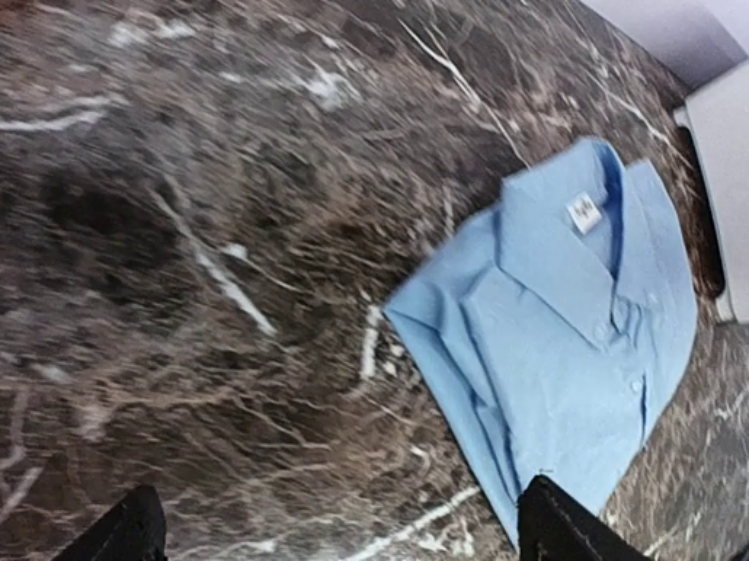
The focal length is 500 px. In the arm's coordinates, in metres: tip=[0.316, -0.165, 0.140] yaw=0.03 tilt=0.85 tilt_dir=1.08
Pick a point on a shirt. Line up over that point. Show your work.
Shirt: at (546, 332)
Spot straight below the gripper: (199, 448)
Offset right in the image ≈ 0.182 m
Offset up in the image ≈ 0.054 m
Image right, in the arm's axes = (cos(yaw), sin(yaw)) = (cos(0.03), sin(0.03)) = (1.000, 0.030)
Image up, in the arm's axes = (-sin(yaw), cos(yaw)) = (-0.030, 1.000)
Move = offset right · image right + offset up · image up = 0.182 · (1.000, 0.030) + 0.054 · (-0.030, 1.000) = (0.180, 0.059) m
New position = tip + move = (0.316, -0.165) + (0.180, 0.059) = (0.496, -0.106) m
Distance to move = √(0.180² + 0.059²) = 0.189 m
Lined up before moving (within 0.02 m)? 0.189 ≥ 0.02, so no
